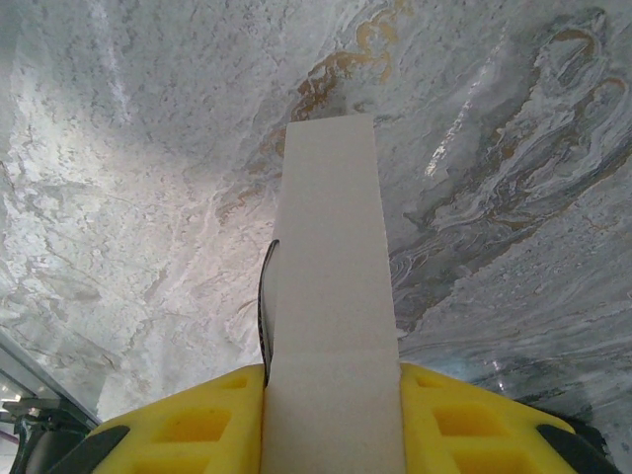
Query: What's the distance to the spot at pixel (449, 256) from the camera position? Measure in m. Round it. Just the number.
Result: 0.21
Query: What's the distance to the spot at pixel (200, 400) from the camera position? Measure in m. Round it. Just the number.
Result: 0.07
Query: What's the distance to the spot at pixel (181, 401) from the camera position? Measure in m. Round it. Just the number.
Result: 0.07
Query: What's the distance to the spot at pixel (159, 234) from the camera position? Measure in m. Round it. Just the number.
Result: 0.20
